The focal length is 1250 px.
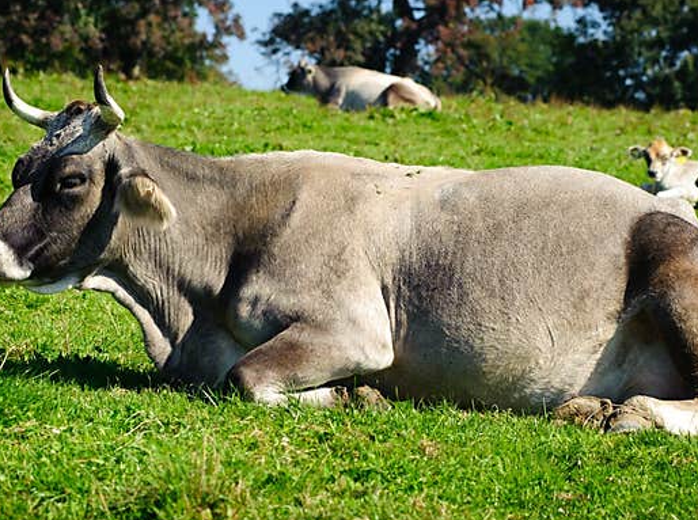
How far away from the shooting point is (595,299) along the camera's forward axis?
8.48 meters

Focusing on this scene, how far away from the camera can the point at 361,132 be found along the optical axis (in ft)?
70.2

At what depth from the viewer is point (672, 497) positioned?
6685 millimetres

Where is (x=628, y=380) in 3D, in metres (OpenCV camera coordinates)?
(1.91, 0.83, 8.58)

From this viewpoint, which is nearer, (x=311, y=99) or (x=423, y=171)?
(x=423, y=171)

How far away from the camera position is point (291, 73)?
31.8 metres

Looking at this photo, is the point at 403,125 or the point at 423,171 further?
the point at 403,125

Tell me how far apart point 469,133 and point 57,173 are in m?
14.0

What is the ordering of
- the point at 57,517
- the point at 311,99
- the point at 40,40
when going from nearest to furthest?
the point at 57,517 < the point at 311,99 < the point at 40,40

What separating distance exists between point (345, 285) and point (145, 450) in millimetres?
2289

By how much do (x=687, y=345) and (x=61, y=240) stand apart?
4.29 meters

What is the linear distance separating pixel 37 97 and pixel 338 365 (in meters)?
14.7

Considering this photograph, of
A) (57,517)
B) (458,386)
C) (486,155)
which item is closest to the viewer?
(57,517)

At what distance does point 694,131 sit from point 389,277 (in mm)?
18877

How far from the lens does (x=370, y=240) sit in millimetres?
8800

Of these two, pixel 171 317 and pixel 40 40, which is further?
pixel 40 40

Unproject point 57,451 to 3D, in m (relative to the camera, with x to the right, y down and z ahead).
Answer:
(-1.57, 1.03, 6.68)

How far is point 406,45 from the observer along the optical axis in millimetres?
49837

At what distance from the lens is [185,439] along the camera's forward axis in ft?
22.9

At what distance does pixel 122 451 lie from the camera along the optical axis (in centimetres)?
667

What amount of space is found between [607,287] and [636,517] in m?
2.42

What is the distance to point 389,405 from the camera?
8442mm

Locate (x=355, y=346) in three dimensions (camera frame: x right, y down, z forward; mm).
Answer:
(41, 582, 8382)
